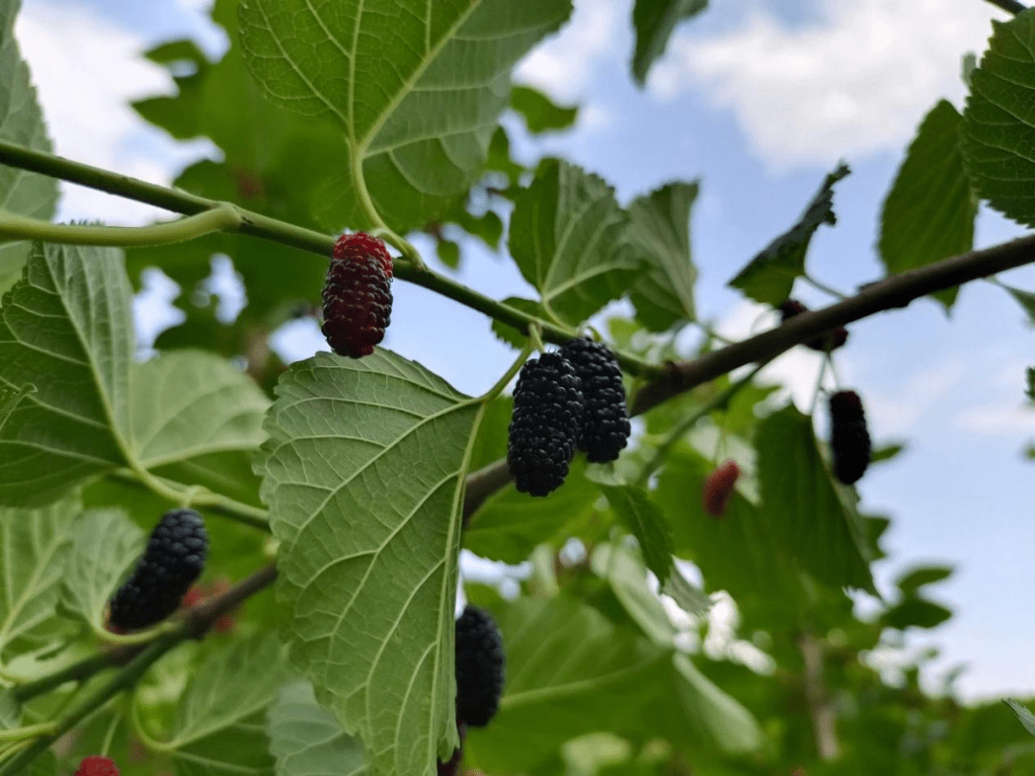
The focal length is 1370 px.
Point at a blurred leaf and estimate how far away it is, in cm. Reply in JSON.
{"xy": [930, 201], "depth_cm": 35.7}
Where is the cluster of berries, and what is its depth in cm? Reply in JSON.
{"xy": [565, 415], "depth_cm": 24.2}
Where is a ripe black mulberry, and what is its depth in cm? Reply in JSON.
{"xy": [544, 423], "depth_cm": 24.0}
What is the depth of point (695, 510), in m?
0.403
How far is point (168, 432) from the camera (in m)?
0.378
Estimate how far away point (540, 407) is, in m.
0.241
